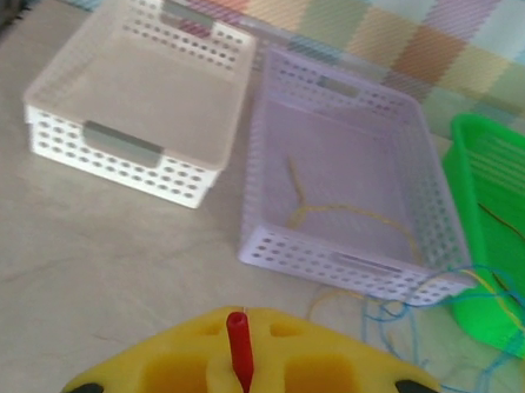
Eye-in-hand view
Compare the white basket near (135, 104) with the green basket near (504, 173): which one is closer to the camera? Answer in JSON.
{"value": "white basket"}
For my lab report, what is the width of the white basket near (135, 104)? (in centimeters) Answer in JSON.
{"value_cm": 20.9}
How far into the scene is the purple basket near (376, 230), counting from the camera? (in centimeters) Answer in JSON.
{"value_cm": 60.0}
